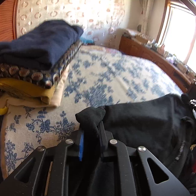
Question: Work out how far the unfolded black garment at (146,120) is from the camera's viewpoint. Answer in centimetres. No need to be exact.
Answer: About 14 centimetres.

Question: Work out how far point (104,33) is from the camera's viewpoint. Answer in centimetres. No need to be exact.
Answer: About 169 centimetres.

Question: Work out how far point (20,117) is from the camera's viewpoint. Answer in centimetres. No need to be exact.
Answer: About 12 centimetres.

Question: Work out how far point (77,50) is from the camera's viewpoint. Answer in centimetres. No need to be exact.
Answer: About 23 centimetres.

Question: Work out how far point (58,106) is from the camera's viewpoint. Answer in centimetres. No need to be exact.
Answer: About 15 centimetres.

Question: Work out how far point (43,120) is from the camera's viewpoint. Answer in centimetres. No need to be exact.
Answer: About 13 centimetres.

